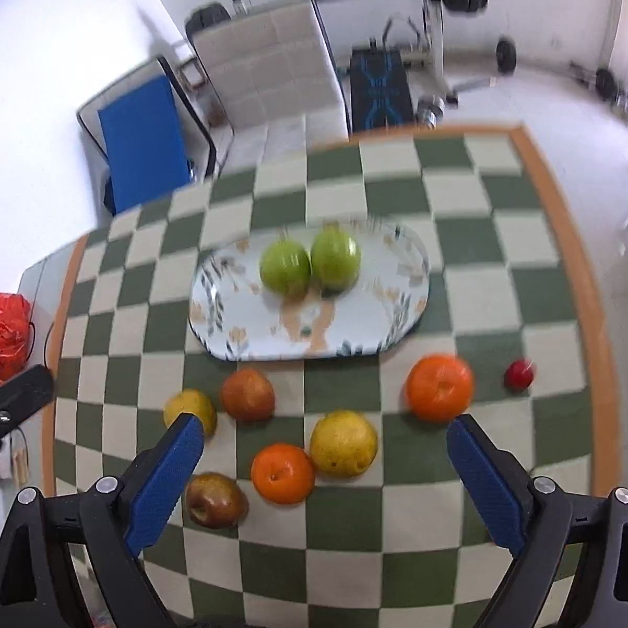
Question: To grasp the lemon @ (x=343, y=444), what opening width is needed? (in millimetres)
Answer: ~61 mm

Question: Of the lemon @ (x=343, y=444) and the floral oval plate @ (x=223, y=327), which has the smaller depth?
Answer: The lemon

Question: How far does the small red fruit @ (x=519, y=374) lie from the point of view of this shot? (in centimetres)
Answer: ~26.7 cm

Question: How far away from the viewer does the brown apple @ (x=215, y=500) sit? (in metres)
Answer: ~0.265 m

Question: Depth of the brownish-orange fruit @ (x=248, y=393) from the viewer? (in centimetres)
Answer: ~29.3 cm

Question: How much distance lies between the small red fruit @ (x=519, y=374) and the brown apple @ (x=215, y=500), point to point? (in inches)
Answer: ~12.5 in

